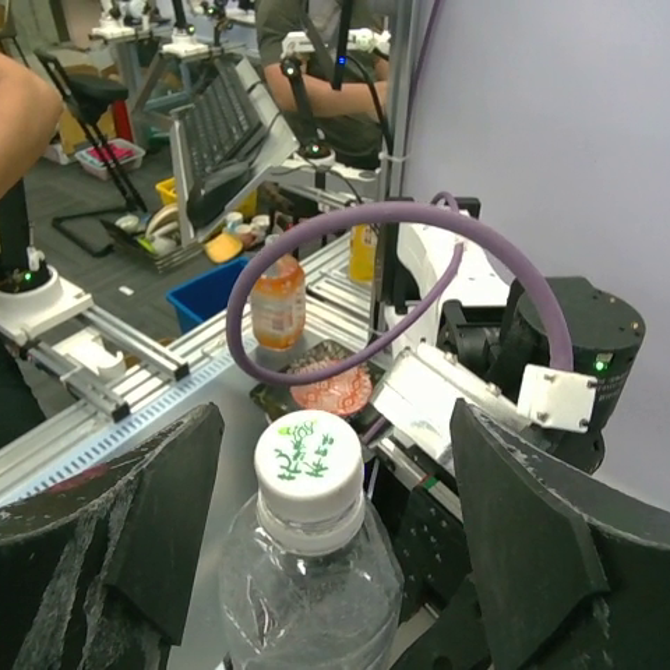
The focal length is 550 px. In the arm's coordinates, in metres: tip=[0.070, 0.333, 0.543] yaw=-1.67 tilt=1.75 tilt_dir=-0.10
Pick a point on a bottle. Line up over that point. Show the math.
Bottle: pixel (311, 578)
Where the gripper would land: (335, 424)
Gap right in the picture ≈ -0.004 m
Gap up in the picture ≈ -0.026 m
Picture right, in the arm's axes = (cos(yaw), sin(yaw)) = (cos(-1.67), sin(-1.67)) = (-0.099, -0.995)
Picture up, in the arm's axes = (-sin(yaw), cos(yaw)) = (0.995, -0.099)
Move = gap right · picture right + gap up · picture up = -0.004 · (-0.099, -0.995) + (-0.026) · (0.995, -0.099) = (-0.025, 0.007) m
Target = tip + move = (0.070, 0.333) + (-0.025, 0.007) = (0.045, 0.340) m
Distance to move = √((-0.025)² + 0.007²) = 0.026 m
Lined up before moving (within 0.02 m)? 0.026 ≥ 0.02, so no
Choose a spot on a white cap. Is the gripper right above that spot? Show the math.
White cap: pixel (309, 454)
Where the gripper would land: (335, 424)
Gap right in the picture ≈ -0.006 m
Gap up in the picture ≈ -0.010 m
Picture right, in the arm's axes = (cos(yaw), sin(yaw)) = (cos(-1.67), sin(-1.67)) = (-0.099, -0.995)
Picture up, in the arm's axes = (-sin(yaw), cos(yaw)) = (0.995, -0.099)
Move = gap right · picture right + gap up · picture up = -0.006 · (-0.099, -0.995) + (-0.010) · (0.995, -0.099) = (-0.009, 0.007) m
Target = tip + move = (0.070, 0.333) + (-0.009, 0.007) = (0.061, 0.340) m
Distance to move = √((-0.009)² + 0.007²) = 0.011 m
Lined up (within 0.02 m)? 0.011 < 0.02, so yes
